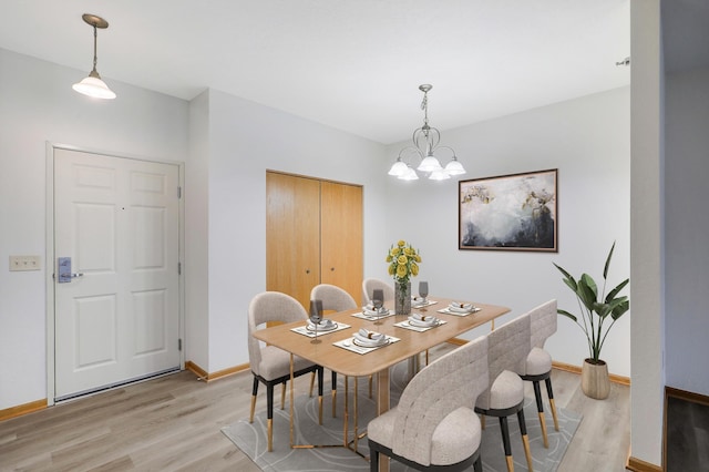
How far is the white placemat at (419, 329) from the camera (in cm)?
222.9
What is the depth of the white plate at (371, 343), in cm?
184.8
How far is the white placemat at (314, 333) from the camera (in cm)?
215.7
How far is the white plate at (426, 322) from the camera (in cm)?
223.0
